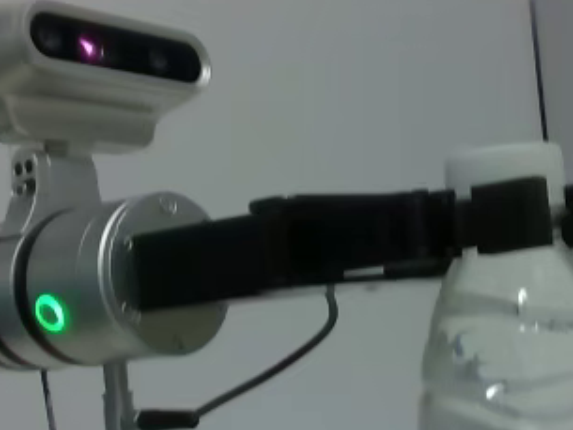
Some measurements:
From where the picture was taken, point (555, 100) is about 34 in away.
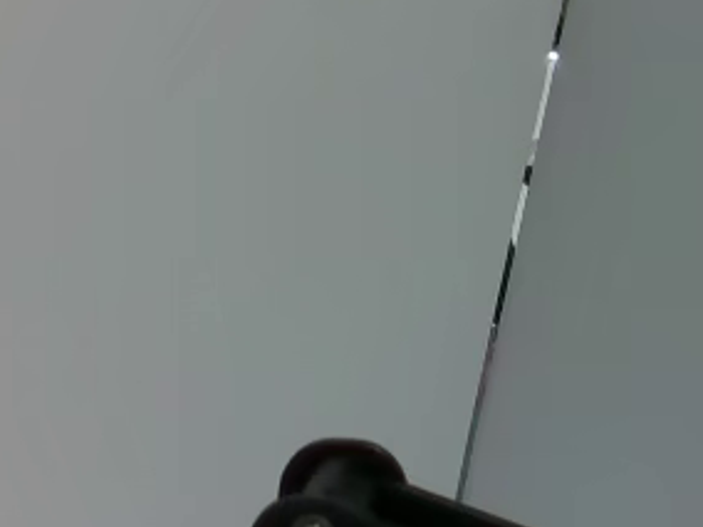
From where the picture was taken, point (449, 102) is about 33 in away.
